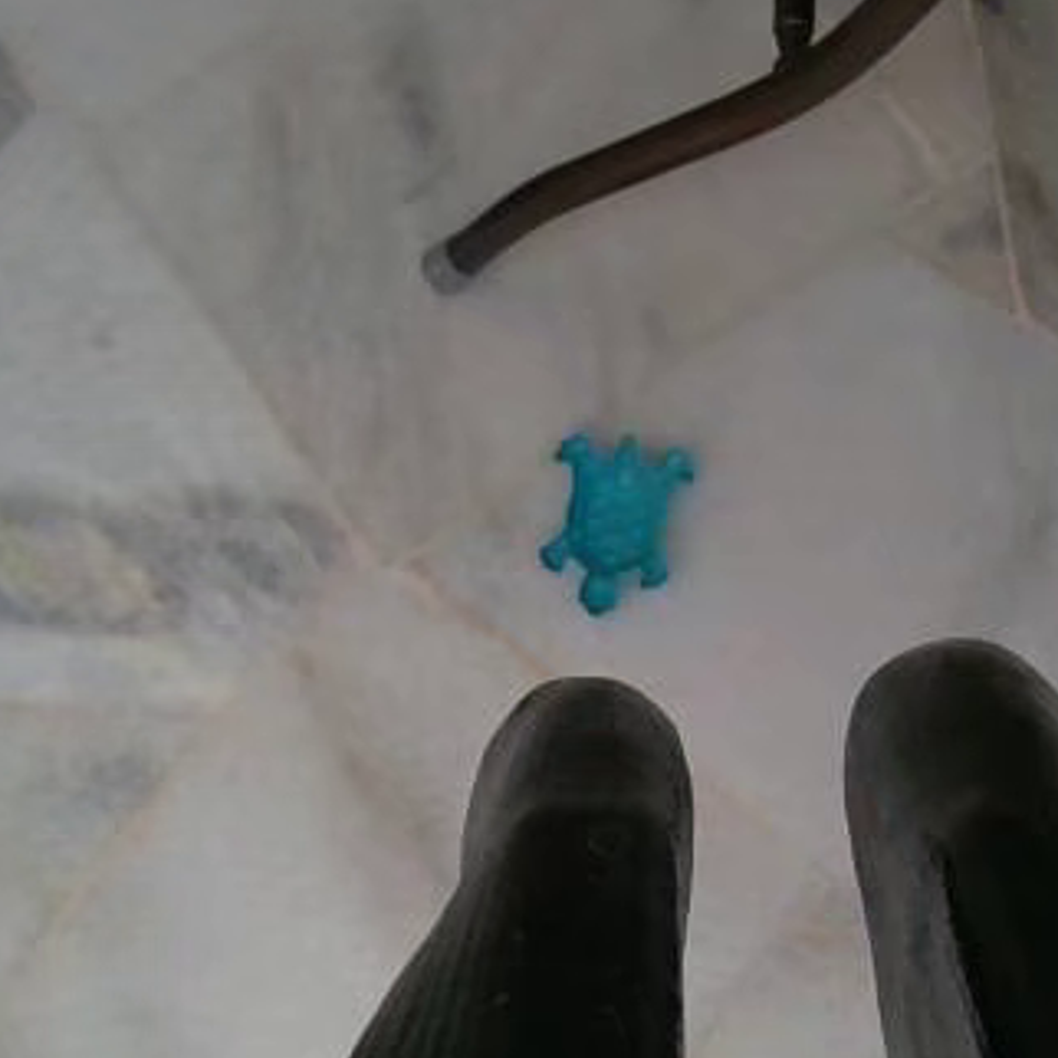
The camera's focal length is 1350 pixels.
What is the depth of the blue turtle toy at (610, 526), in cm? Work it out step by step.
Real size ≈ 9.2 cm
Endpoints: (591, 611), (631, 438)
Apparent size = √((631 − 591)² + (611 − 438)²) = 178 px
Depth = focal length × real size ÷ apparent size = 1350 × 9.2 ÷ 178 = 69.8 cm
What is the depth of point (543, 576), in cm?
68.5
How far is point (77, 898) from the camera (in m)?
0.704
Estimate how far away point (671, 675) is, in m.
0.673
